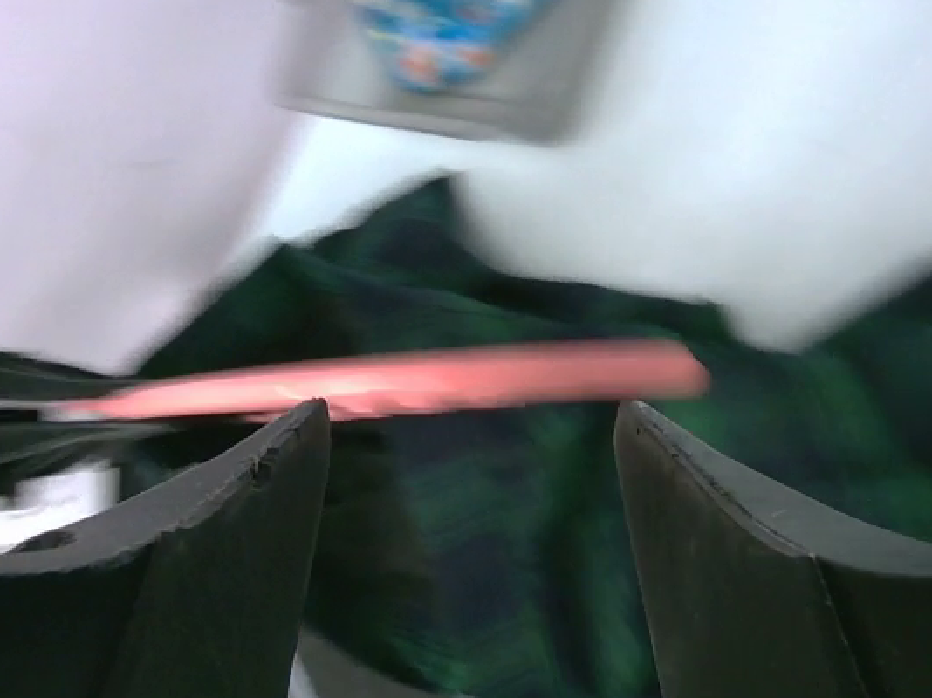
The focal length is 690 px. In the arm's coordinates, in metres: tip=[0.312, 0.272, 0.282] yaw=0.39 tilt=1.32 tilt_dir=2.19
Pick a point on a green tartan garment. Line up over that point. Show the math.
Green tartan garment: at (472, 576)
Spot straight below the gripper: (824, 507)
Error right in the image ~ -0.130 m
Error up in the image ~ -0.031 m
Image right, in the arm's axes = (cos(yaw), sin(yaw)) = (cos(0.39), sin(0.39)) = (0.925, 0.380)
Image up, in the arm's axes = (-sin(yaw), cos(yaw)) = (-0.380, 0.925)
Move = error right * image right + error up * image up = -0.130 * (0.925, 0.380) + (-0.031) * (-0.380, 0.925) = (-0.108, -0.078) m
Target = tip + move = (0.312, 0.272) + (-0.108, -0.078) = (0.204, 0.194) m
Length of the move = sqrt((-0.108)**2 + (-0.078)**2) = 0.133 m
Lined up to begin with (within 0.02 m)? 0.133 >= 0.02, so no
